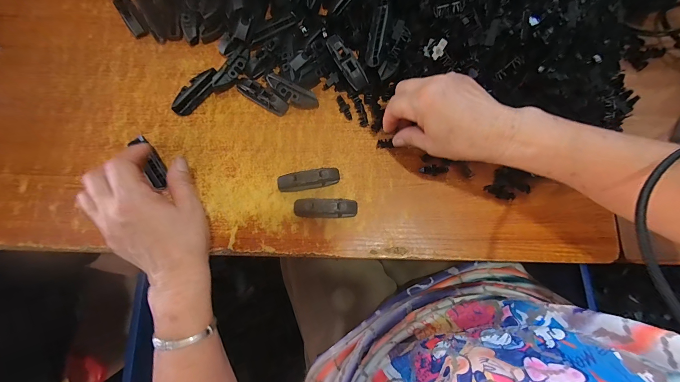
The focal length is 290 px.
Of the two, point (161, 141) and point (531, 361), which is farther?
point (161, 141)

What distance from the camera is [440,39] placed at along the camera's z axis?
0.32 meters

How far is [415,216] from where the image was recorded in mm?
344

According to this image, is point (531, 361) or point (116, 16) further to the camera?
point (116, 16)

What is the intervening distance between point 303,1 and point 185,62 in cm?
17.9

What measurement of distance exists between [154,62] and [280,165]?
0.751 ft

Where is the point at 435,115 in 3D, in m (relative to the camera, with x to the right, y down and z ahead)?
(0.086, -0.068, 0.258)

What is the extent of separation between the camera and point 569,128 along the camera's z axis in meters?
0.24

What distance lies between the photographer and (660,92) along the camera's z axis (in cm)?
38.6

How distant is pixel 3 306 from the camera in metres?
0.39

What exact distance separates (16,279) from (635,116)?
2.959 ft

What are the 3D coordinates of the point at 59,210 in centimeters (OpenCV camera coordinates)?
(-33.0, 2.3, 33.8)

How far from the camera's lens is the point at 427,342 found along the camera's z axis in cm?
28.7

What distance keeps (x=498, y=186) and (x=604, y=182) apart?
0.379 ft

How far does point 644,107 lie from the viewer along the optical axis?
38.4 cm

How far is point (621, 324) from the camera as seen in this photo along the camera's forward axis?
0.21 meters

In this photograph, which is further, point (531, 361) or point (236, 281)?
point (236, 281)

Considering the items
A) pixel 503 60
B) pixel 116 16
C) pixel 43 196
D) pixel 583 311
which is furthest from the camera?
pixel 116 16

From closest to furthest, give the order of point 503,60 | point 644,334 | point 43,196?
point 644,334
point 503,60
point 43,196

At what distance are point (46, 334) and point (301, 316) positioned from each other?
409mm

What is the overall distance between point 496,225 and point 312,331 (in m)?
0.29

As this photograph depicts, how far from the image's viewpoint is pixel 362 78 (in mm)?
352

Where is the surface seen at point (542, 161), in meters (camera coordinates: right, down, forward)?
(0.170, -0.025, 0.241)
